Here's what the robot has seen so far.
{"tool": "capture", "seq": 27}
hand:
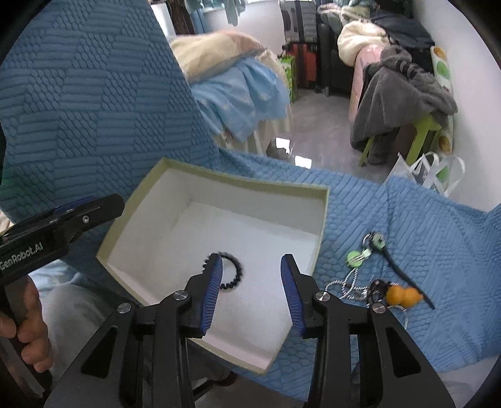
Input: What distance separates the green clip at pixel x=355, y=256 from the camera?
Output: 23.1 centimeters
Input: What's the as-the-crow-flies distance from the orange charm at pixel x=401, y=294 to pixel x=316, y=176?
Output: 24.5 centimeters
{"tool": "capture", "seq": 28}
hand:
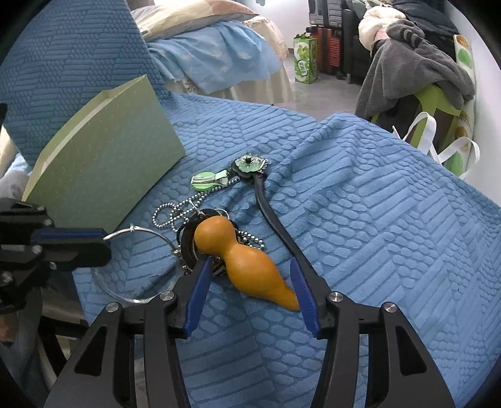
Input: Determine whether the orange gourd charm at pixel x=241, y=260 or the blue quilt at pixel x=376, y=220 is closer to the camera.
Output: the orange gourd charm
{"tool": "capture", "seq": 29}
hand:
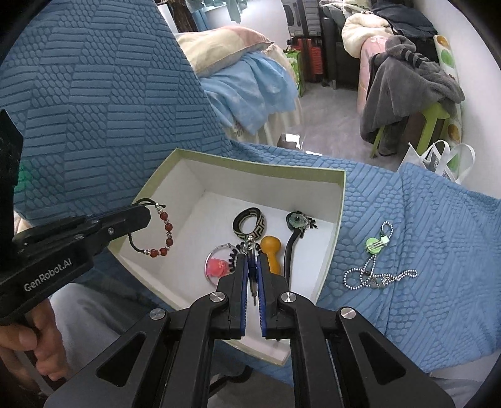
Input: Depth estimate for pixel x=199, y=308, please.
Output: 6.9 centimeters
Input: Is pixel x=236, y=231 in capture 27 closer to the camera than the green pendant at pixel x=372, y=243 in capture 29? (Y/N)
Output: N
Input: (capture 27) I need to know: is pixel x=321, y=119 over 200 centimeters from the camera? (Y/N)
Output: N
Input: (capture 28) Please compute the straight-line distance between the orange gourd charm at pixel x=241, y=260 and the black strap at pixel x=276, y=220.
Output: 4.9 centimeters
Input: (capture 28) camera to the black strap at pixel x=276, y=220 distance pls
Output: 14.6 centimeters
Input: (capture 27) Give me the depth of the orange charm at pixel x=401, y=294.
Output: 16.4 centimeters
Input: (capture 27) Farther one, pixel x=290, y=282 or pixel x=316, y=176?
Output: pixel x=316, y=176
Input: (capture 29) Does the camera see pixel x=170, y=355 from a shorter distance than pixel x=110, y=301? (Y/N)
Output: Y
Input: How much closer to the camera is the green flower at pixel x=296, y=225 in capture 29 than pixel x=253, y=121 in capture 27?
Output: 27.7 centimeters
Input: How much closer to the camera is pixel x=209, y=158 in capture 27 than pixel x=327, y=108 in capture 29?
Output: 70.2 centimeters
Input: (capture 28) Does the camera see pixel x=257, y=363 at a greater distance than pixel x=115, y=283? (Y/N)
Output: N
